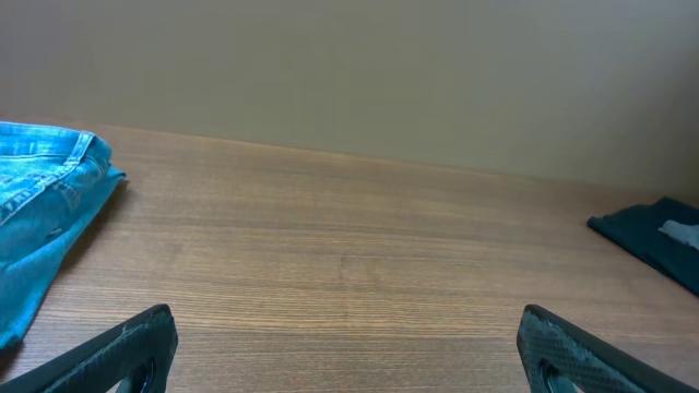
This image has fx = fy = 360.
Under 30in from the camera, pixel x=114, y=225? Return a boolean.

True

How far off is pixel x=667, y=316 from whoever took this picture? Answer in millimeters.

Approx. 406mm

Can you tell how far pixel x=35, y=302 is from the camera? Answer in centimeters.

Approx. 26.3cm

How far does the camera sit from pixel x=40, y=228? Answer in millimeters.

Approx. 285mm

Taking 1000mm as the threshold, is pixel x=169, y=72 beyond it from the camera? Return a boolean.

False

